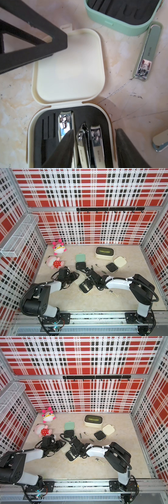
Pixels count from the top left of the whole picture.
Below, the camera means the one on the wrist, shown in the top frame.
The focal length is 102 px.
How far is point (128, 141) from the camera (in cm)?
8.0
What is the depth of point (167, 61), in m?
0.143
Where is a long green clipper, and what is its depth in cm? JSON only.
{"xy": [147, 54], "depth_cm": 13.8}
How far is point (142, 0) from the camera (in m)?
0.154
